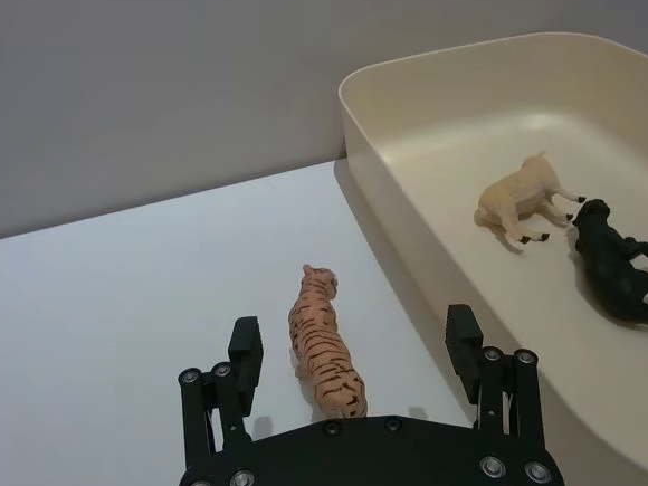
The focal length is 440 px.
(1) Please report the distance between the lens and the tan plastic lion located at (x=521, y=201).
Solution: 12.7in, roughly.
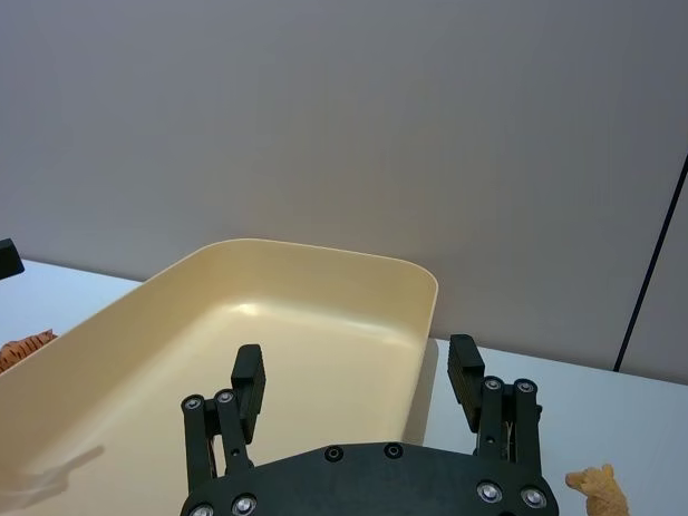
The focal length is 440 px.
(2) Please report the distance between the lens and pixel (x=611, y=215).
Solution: 14.6in, roughly.
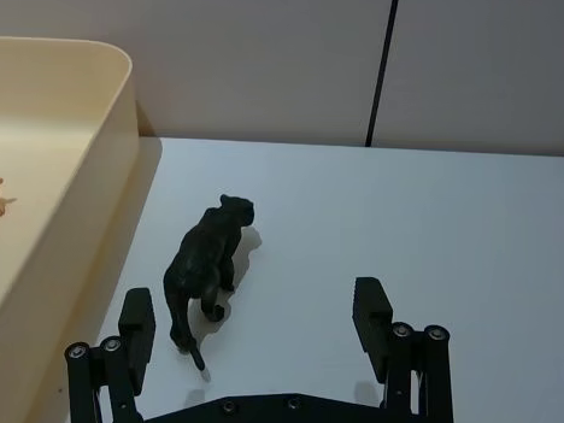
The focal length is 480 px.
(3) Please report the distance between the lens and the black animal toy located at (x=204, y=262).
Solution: 9.6in, roughly.
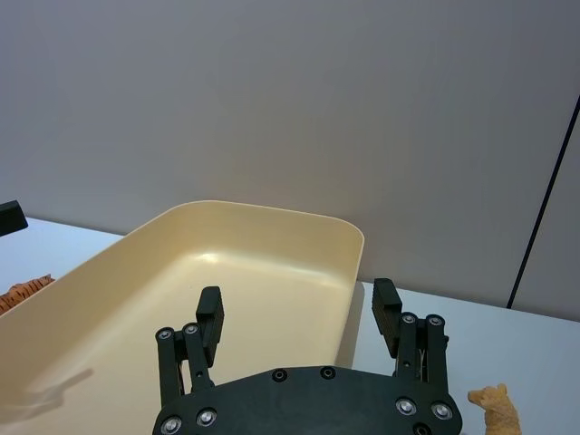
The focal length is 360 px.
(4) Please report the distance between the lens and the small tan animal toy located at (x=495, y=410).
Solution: 9.2in, roughly.
